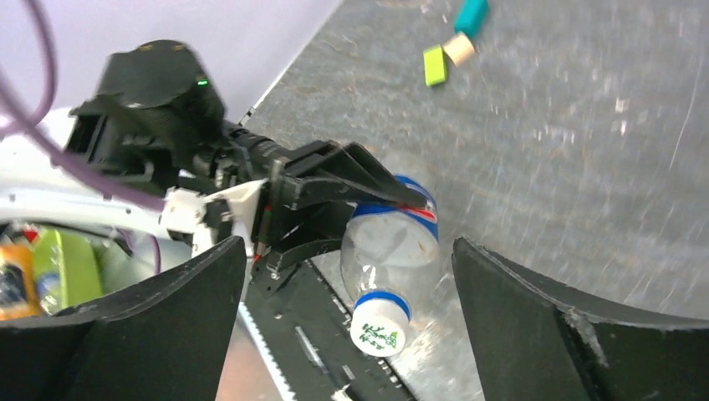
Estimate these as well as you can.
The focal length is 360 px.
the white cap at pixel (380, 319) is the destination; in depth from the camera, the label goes closer
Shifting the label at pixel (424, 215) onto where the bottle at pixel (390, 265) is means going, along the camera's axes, 3.4 cm left, 2.8 cm down and 6.6 cm back.
